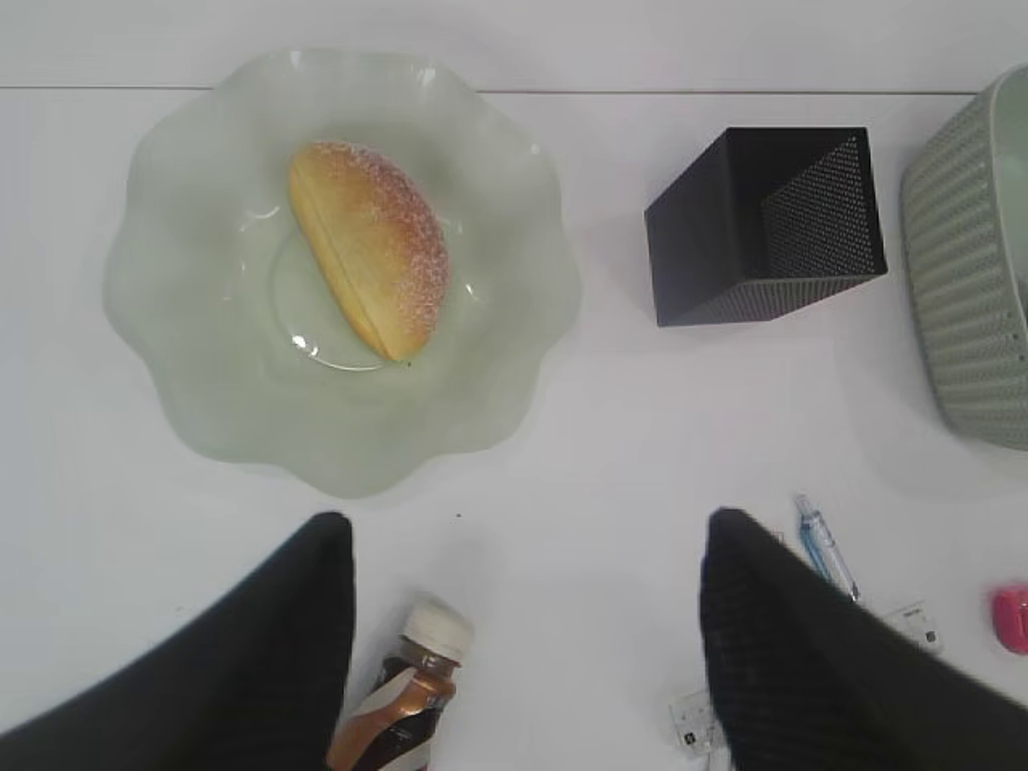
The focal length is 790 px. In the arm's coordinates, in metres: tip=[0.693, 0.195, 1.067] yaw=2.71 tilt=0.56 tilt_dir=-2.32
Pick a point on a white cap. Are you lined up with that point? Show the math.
White cap: pixel (437, 627)
Going straight down, the gripper lands at: (408, 512)
Gap right in the picture ~ 0.013 m
Gap up in the picture ~ -0.051 m
Picture right, in the arm's axes = (cos(yaw), sin(yaw)) = (cos(2.71), sin(2.71)) = (-0.908, 0.418)
Picture up, in the arm's axes = (-sin(yaw), cos(yaw)) = (-0.418, -0.908)
Move = gap right * picture right + gap up * picture up = 0.013 * (-0.908, 0.418) + (-0.051) * (-0.418, -0.908) = (0.010, 0.052) m
Target = tip + move = (0.693, 0.195) + (0.010, 0.052) = (0.703, 0.247) m
Distance to move = sqrt(0.010**2 + 0.052**2) = 0.053 m
Lined up (within 0.02 m)? 0.053 >= 0.02, so no
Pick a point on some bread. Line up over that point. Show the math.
Bread: pixel (370, 225)
Going straight down, the gripper lands at: (408, 512)
Gap right in the picture ~ -0.027 m
Gap up in the picture ~ 0.134 m
Picture right, in the arm's axes = (cos(yaw), sin(yaw)) = (cos(2.71), sin(2.71)) = (-0.908, 0.418)
Picture up, in the arm's axes = (-sin(yaw), cos(yaw)) = (-0.418, -0.908)
Move = gap right * picture right + gap up * picture up = -0.027 * (-0.908, 0.418) + 0.134 * (-0.418, -0.908) = (-0.031, -0.133) m
Target = tip + move = (0.693, 0.195) + (-0.031, -0.133) = (0.662, 0.062) m
Distance to move = sqrt((-0.031)**2 + (-0.133)**2) = 0.137 m
Already lined up (within 0.02 m)? 0.137 >= 0.02, so no
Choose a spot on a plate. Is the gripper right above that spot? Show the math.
Plate: pixel (216, 293)
Going straight down, the gripper lands at: (408, 512)
Gap right in the picture ~ -0.101 m
Gap up in the picture ~ 0.109 m
Picture right, in the arm's axes = (cos(yaw), sin(yaw)) = (cos(2.71), sin(2.71)) = (-0.908, 0.418)
Picture up, in the arm's axes = (-sin(yaw), cos(yaw)) = (-0.418, -0.908)
Move = gap right * picture right + gap up * picture up = -0.101 * (-0.908, 0.418) + 0.109 * (-0.418, -0.908) = (0.046, -0.141) m
Target = tip + move = (0.693, 0.195) + (0.046, -0.141) = (0.739, 0.054) m
Distance to move = sqrt(0.046**2 + (-0.141)**2) = 0.148 m
Lined up (within 0.02 m)? 0.148 >= 0.02, so no
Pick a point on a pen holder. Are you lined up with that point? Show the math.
Pen holder: pixel (765, 228)
Going straight down, the gripper lands at: (408, 512)
Gap right in the picture ~ 0.201 m
Gap up in the picture ~ 0.164 m
Picture right, in the arm's axes = (cos(yaw), sin(yaw)) = (cos(2.71), sin(2.71)) = (-0.908, 0.418)
Picture up, in the arm's axes = (-sin(yaw), cos(yaw)) = (-0.418, -0.908)
Move = gap right * picture right + gap up * picture up = 0.201 * (-0.908, 0.418) + 0.164 * (-0.418, -0.908) = (-0.251, -0.065) m
Target = tip + move = (0.693, 0.195) + (-0.251, -0.065) = (0.442, 0.130) m
Distance to move = sqrt((-0.251)**2 + (-0.065)**2) = 0.259 m
Lined up (within 0.02 m)? 0.259 >= 0.02, so no
